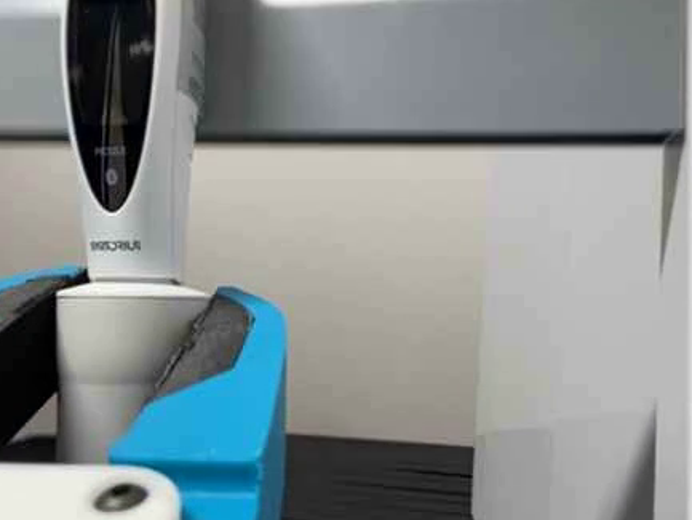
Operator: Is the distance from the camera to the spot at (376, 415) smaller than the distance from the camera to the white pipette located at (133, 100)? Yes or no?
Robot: no
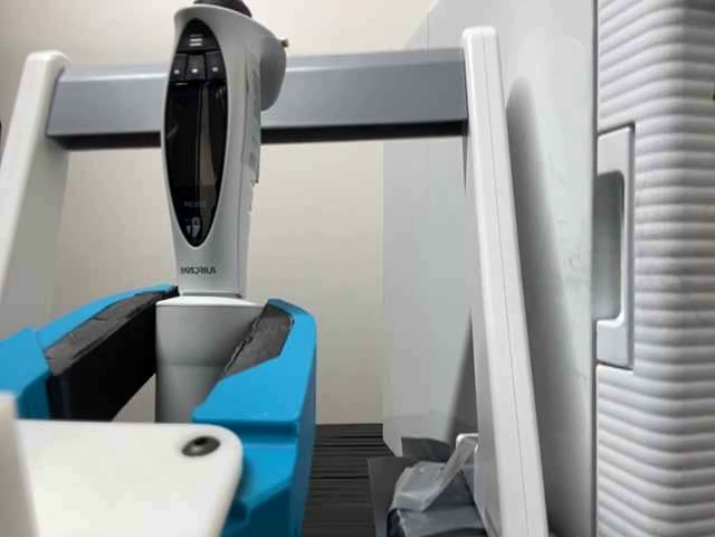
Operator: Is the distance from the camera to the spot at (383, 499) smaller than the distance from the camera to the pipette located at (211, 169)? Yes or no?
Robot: no
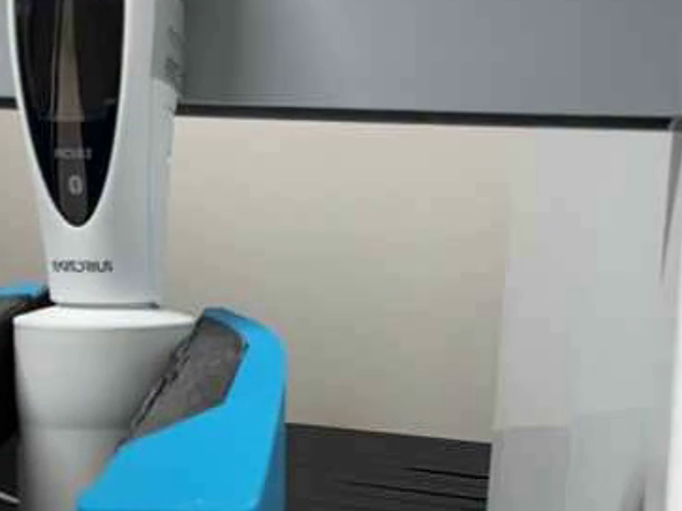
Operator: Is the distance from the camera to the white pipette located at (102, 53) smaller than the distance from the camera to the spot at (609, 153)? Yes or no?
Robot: yes
